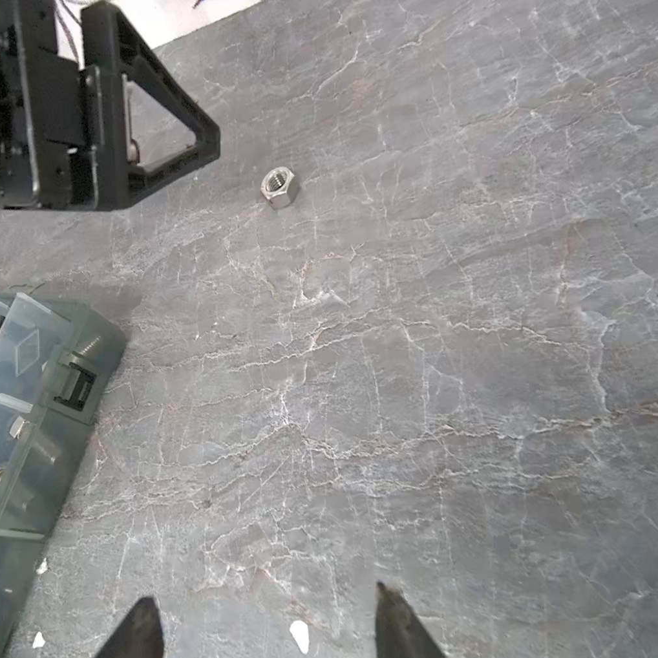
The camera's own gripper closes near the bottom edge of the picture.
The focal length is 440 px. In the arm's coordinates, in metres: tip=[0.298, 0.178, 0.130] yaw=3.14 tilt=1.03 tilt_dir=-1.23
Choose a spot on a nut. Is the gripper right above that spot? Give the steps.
Nut: at (281, 184)
Where the gripper would land: (397, 615)
Error right in the picture ≈ -0.041 m
Error up in the picture ≈ 0.254 m
Picture right, in the arm's axes = (cos(yaw), sin(yaw)) = (cos(3.14), sin(3.14)) = (-1.000, 0.002)
Picture up, in the arm's axes = (-sin(yaw), cos(yaw)) = (-0.002, -1.000)
Move = error right × picture right + error up × picture up = -0.041 × (-1.000, 0.002) + 0.254 × (-0.002, -1.000) = (0.040, -0.254) m
Goal = tip + move = (0.298, 0.178) + (0.040, -0.254) = (0.338, -0.076) m
Distance to move = √(0.040² + (-0.254)²) = 0.257 m
Lined up (within 0.02 m)? 0.257 ≥ 0.02, so no
